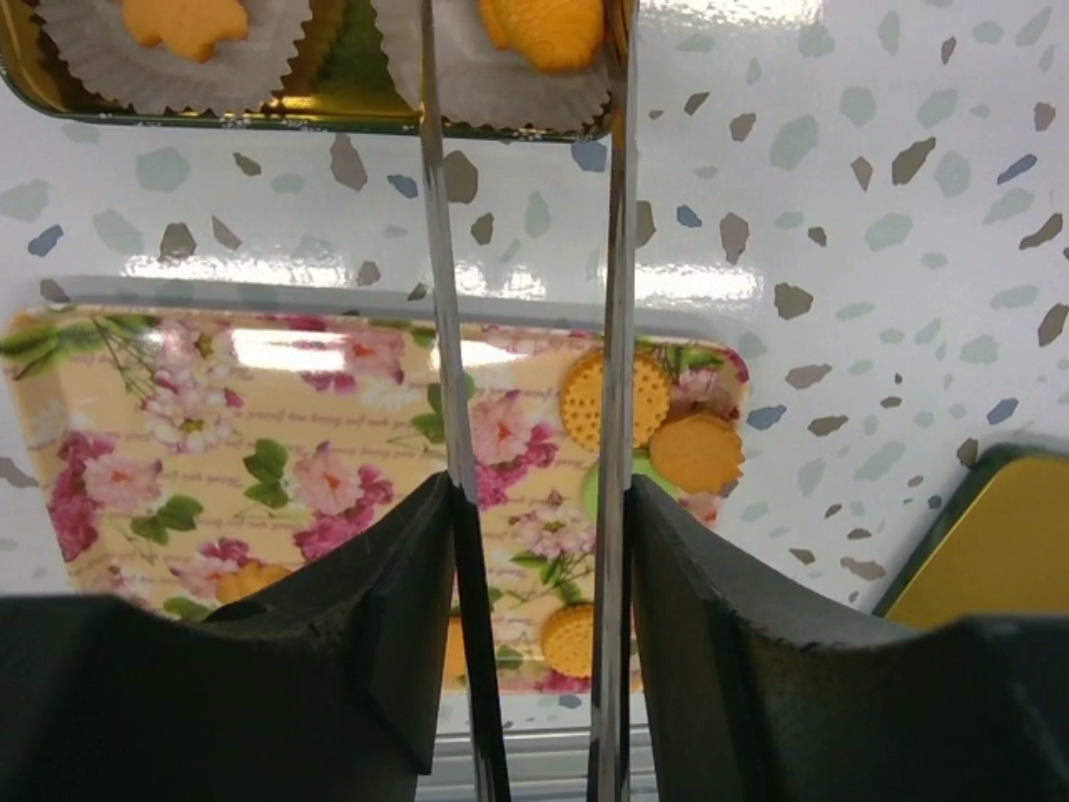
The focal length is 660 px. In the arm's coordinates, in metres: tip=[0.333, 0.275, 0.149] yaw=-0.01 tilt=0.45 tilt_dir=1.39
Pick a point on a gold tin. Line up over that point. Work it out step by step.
Gold tin: pixel (339, 87)
Going straight down, the gripper lands at: (518, 317)
Offset right in the picture ~ -0.055 m
Offset up in the picture ~ 0.085 m
Picture right, in the arm's axes = (cos(yaw), sin(yaw)) = (cos(-0.01), sin(-0.01)) = (1.000, -0.010)
Picture up, in the arm's axes = (-sin(yaw), cos(yaw)) = (0.010, 1.000)
Move = offset right * picture right + offset up * picture up = -0.055 * (1.000, -0.010) + 0.085 * (0.010, 1.000) = (-0.054, 0.086) m
New position = tip + move = (0.333, 0.275) + (-0.054, 0.086) = (0.279, 0.361) m
Distance to move = sqrt((-0.054)**2 + 0.086**2) = 0.102 m
Lined up before the move (within 0.02 m)? 0.102 >= 0.02, so no
